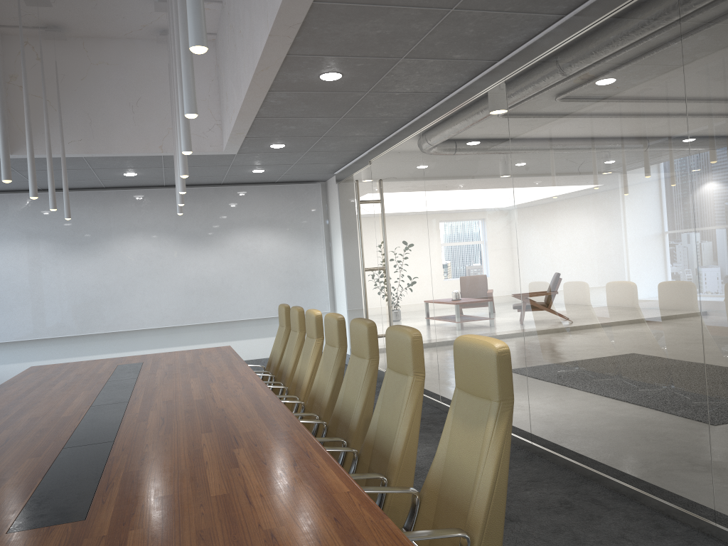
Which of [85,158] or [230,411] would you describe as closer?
[230,411]

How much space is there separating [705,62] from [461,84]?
2940 mm

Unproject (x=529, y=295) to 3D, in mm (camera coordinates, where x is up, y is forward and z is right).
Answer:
(-196, 5506, 1443)

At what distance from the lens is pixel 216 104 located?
8.61 metres

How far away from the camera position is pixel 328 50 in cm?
503

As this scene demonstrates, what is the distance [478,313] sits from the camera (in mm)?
6456

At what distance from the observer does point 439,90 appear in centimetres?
642

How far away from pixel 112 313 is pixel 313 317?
258 inches

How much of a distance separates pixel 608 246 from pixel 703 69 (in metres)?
1.33

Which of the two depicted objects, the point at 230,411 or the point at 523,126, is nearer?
the point at 230,411

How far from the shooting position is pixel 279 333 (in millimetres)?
7439

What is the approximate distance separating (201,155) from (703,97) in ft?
22.1

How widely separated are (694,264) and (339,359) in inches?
101

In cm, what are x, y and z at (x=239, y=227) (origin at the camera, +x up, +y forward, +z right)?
(83, 1163, -230)

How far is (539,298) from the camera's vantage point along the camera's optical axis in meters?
5.35

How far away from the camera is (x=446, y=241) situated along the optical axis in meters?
7.06

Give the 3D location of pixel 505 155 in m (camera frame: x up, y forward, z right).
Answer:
(1.07, 5.72, 1.28)

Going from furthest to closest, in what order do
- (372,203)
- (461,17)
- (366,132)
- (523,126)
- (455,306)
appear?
(372,203) > (366,132) > (455,306) > (523,126) > (461,17)

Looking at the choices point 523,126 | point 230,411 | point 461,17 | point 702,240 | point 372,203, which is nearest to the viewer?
point 702,240

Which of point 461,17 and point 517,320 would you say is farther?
point 517,320

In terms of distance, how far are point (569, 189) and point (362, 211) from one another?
5.44 m

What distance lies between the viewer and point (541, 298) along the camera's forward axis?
210 inches

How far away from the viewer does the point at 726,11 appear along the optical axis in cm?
341
